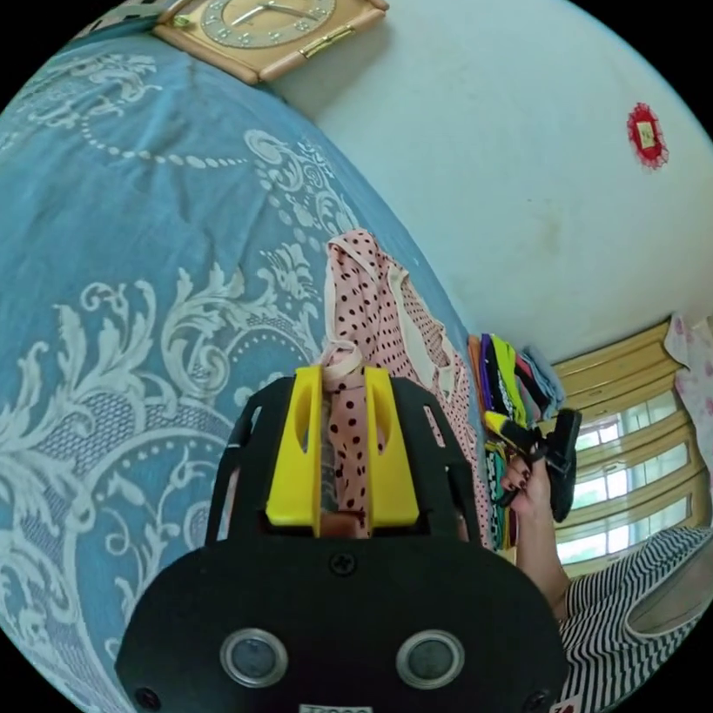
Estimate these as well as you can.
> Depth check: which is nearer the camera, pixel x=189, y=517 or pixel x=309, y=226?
pixel x=189, y=517
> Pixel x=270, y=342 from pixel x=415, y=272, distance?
69.6 cm
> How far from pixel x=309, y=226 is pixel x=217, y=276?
21.5 cm
